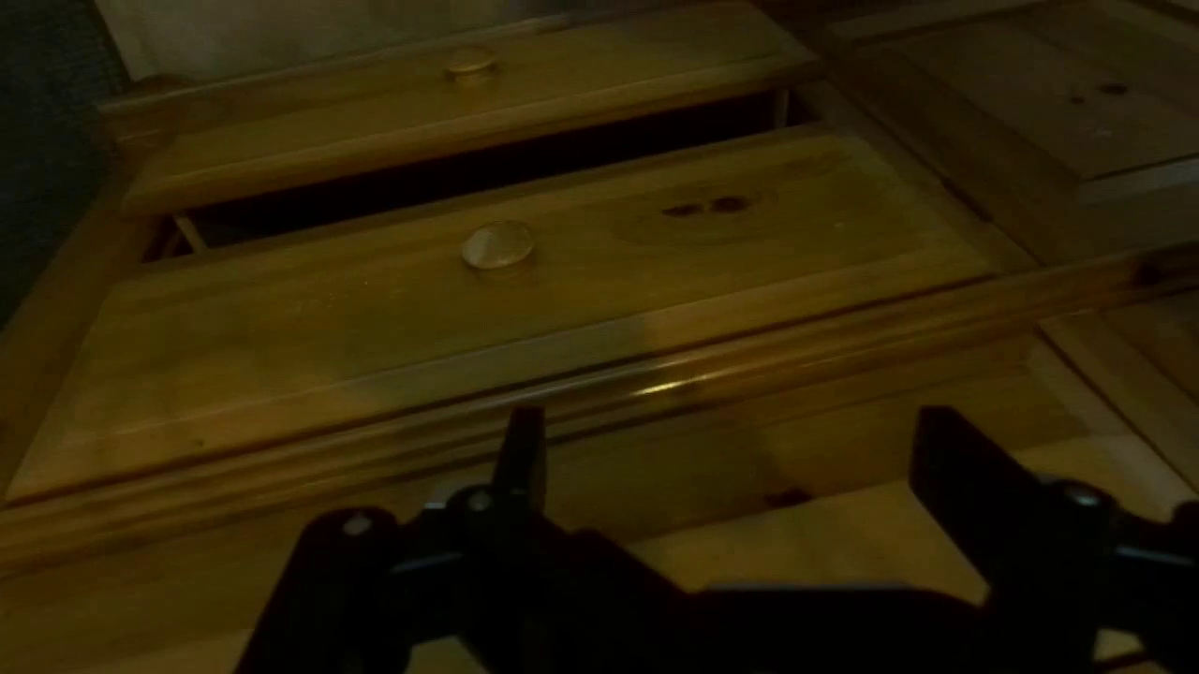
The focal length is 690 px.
What would you say the width of the round knob at (497, 244) is? 4.3 cm
For the round knob at (497, 244) and the topmost drawer at (305, 129), whose distance to the camera is larger? the topmost drawer
